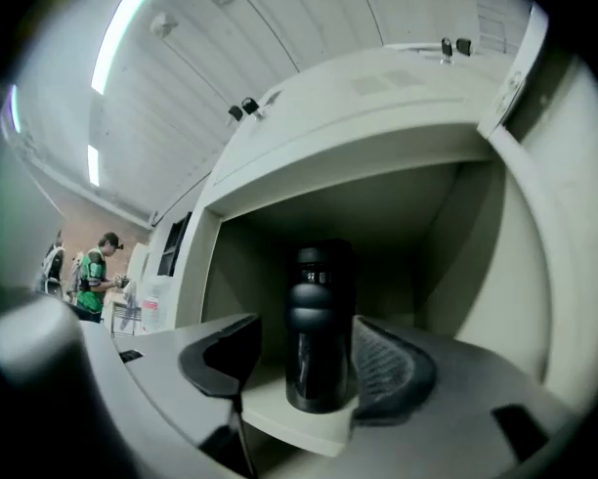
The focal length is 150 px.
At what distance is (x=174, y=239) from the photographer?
106.18 inches

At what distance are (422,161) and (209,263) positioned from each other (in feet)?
0.691

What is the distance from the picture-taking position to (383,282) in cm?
39.0

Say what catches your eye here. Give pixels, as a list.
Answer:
- black bottle (316, 333)

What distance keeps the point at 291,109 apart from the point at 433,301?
0.391 m

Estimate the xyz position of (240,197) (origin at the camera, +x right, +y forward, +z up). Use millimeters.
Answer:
(-58, 139, 41)

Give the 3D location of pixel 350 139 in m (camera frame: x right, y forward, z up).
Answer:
(0.033, 0.083, 0.066)

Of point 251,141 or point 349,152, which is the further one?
point 251,141

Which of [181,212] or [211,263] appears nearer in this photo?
[211,263]

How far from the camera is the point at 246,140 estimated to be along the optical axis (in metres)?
0.182

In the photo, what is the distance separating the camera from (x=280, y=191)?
0.411 feet

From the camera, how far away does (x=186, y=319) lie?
0.373 feet

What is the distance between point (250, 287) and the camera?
0.609 ft

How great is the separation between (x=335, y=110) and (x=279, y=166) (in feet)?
0.246

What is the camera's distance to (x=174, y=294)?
120 millimetres

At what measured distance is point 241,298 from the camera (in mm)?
171

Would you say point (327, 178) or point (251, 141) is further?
point (251, 141)

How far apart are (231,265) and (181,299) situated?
67 millimetres
